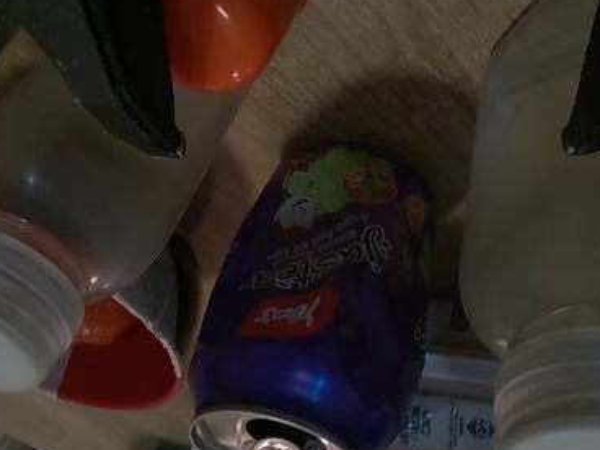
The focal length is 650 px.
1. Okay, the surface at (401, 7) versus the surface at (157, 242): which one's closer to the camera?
The surface at (157, 242)
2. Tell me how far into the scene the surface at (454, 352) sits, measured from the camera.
23.1 centimetres
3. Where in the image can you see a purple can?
(315, 308)
